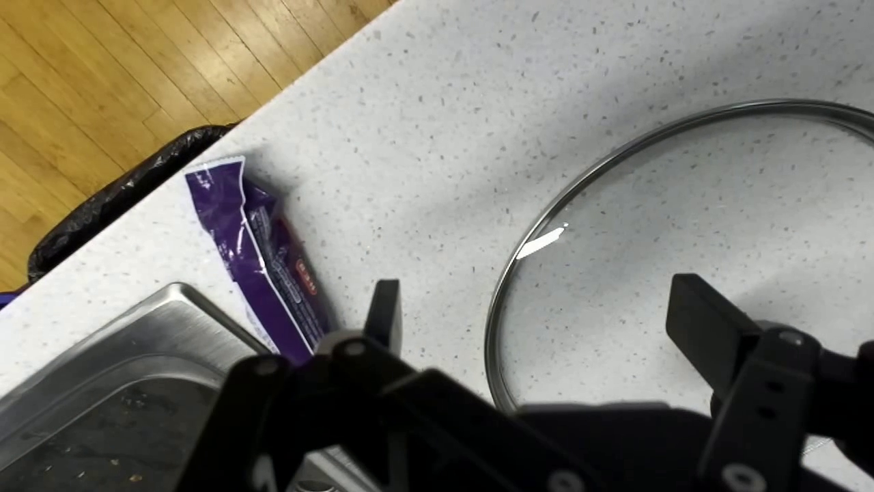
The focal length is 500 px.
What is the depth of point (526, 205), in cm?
26.9
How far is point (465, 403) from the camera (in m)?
0.088
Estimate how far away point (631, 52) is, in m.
0.236
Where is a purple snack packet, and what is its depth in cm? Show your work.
Position in the image: (247, 227)
Opposite edges: (231, 275), (297, 240)
Size in the image = sqrt((297 - 231)^2 + (275 - 240)^2) = 75 px
Physical size ≈ 3.7 cm
Distance from the camera = focal length * physical size / size in the image = 500 * 3.7 / 75 = 24.7 cm
